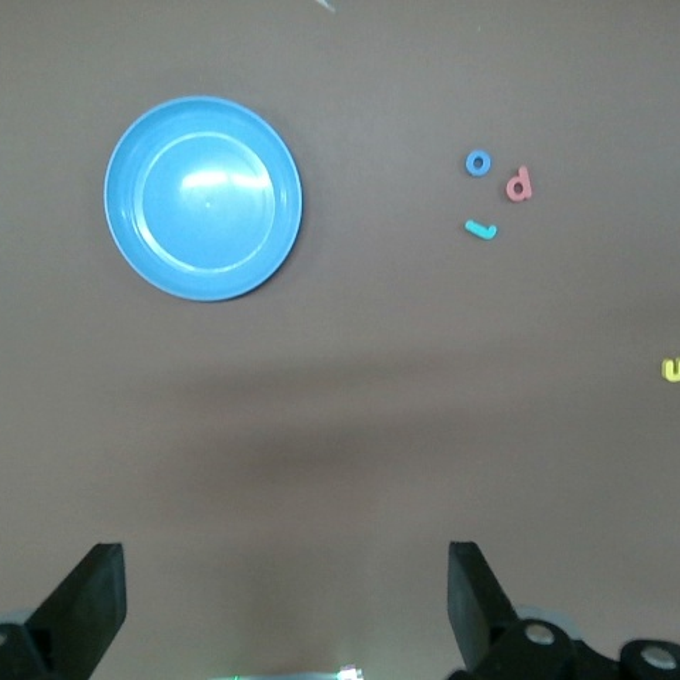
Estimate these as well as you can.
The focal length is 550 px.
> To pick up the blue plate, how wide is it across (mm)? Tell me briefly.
Side to side, the width of the blue plate is about 196 millimetres.
